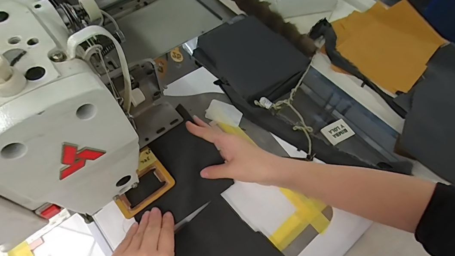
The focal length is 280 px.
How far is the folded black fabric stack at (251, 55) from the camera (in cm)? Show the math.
Endpoints: (212, 29), (289, 91)
Physical size ≈ 18.7 cm
Size in the image = √((289 - 212)² + (91 - 29)²) = 99 px
Depth = focal length × physical size / size in the image = 280 × 18.7 / 99 = 52.9 cm
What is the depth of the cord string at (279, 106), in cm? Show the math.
Endpoints: (310, 59), (312, 156)
Physical size ≈ 17.9 cm
Size in the image = √((312 - 310)² + (156 - 59)²) = 97 px
Depth = focal length × physical size / size in the image = 280 × 17.9 / 97 = 51.7 cm
